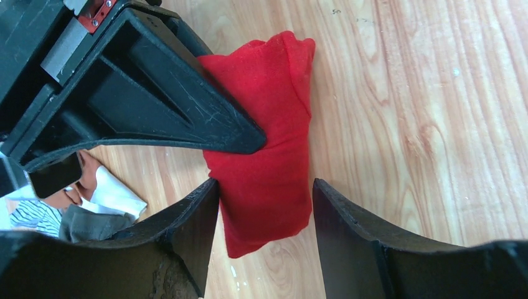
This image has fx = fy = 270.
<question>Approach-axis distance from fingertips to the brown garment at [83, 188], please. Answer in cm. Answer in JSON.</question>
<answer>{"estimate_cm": 7.4}</answer>
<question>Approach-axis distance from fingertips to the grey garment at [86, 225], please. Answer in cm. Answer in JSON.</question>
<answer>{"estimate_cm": 2.2}</answer>
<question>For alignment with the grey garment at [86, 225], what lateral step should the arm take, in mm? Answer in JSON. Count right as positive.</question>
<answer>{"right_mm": -168}</answer>
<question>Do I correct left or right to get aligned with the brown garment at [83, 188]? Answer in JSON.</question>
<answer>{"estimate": "left"}</answer>
